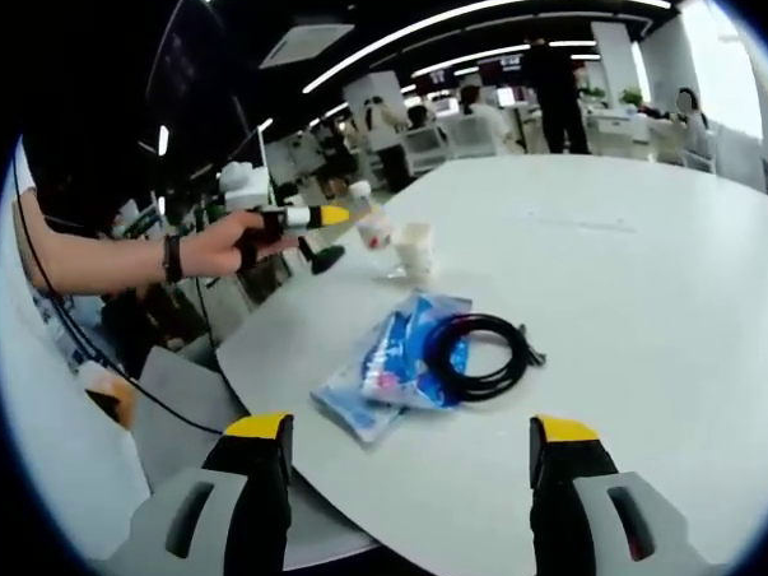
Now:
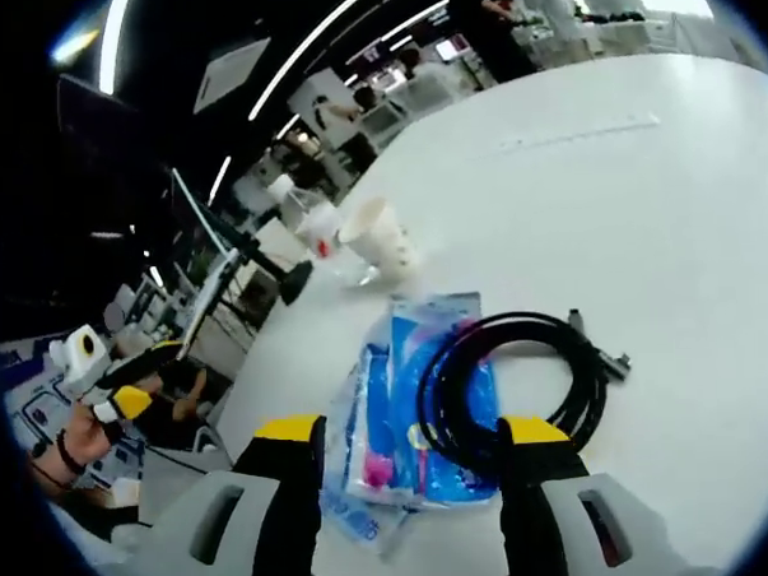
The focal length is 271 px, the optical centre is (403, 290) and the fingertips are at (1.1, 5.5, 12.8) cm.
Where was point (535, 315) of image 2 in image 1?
[499, 319]
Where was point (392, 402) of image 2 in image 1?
[407, 344]
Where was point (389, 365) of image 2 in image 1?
[409, 323]
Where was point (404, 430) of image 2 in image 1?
[412, 360]
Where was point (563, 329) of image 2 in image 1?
[513, 331]
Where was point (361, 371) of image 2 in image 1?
[384, 327]
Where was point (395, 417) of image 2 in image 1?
[407, 353]
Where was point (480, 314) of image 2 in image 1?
[469, 311]
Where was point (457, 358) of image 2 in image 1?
[449, 332]
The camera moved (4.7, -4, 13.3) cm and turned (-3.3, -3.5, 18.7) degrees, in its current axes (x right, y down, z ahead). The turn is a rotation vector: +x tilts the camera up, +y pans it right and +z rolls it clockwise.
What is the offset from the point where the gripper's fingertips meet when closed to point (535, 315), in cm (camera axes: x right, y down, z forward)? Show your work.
Same point in image 1: (499, 319)
Lens distortion: small
Corrected for the turn = (499, 319) rotated by (3.3, 3.5, -18.7) degrees = (519, 268)
Disparity in y = 268 - 315 = -47 px
Pixels from centre = 268 - 290 = -22 px
Depth = (focal length * move down - pixels from centre * move ahead) / disparity = (271 * (-4) - (-22) * 13.3) / (-47) = (-1084 - (-292.6)) / (-47) = -791.4 / (-47) = 16.8 cm
Right of the camera: about 9.0 cm
Down from the camera: about 1.7 cm
Offset = (right, down, depth) - fingertips = (9.0, 1.7, 16.8) - (1.1, 5.5, 12.8) = (7.9, -3.8, 4.0) cm
Between the fingers? no
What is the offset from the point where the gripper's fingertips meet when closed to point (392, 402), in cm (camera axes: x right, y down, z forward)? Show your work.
Same point in image 1: (407, 344)
Lens distortion: too large to triangulate
Estimated depth: about 17.2 cm
Right of the camera: about -0.7 cm
Down from the camera: about 7.5 cm
Offset = (right, down, depth) - fingertips = (-0.7, 7.5, 17.2) - (1.1, 5.5, 12.8) = (-1.8, 2.0, 4.4) cm
Between the fingers? no
